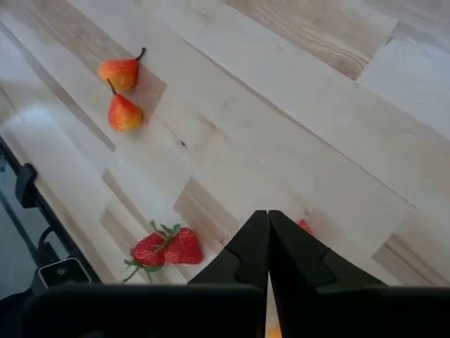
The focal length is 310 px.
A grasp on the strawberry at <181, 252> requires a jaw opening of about three centimetres.
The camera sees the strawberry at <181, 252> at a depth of twenty-six centimetres.
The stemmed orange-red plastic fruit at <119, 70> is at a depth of twenty-nine centimetres.
